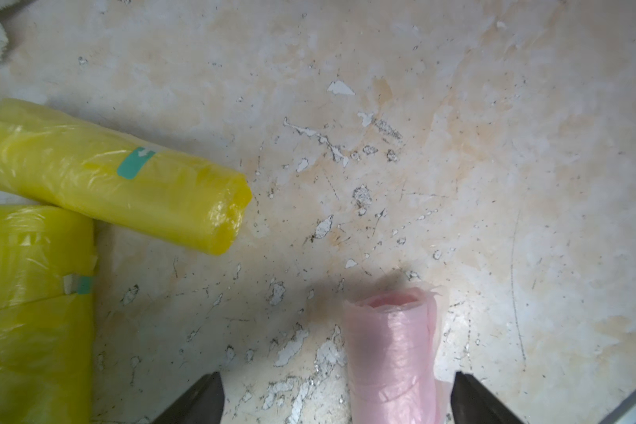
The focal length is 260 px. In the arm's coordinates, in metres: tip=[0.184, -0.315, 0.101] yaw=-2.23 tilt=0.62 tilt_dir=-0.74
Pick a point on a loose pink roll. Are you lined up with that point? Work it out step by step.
Loose pink roll: pixel (392, 368)
Spot straight below the gripper: (335, 335)
Gap right in the image ≈ 0.028 m
Gap up in the image ≈ -0.007 m
Image right, in the arm's axes = (cos(yaw), sin(yaw)) = (cos(-2.23), sin(-2.23)) = (-0.612, -0.790)
Image up, in the arm's axes = (-sin(yaw), cos(yaw)) = (0.790, -0.612)
Move = gap right * image right + gap up * image up = 0.028 * (-0.612, -0.790) + (-0.007) * (0.790, -0.612) = (-0.023, -0.018) m
Target = tip + move = (0.184, -0.315) + (-0.023, -0.018) = (0.161, -0.333) m
Distance to move = sqrt((-0.023)^2 + (-0.018)^2) = 0.029 m
Lined up (within 0.02 m)? 0.029 >= 0.02, so no
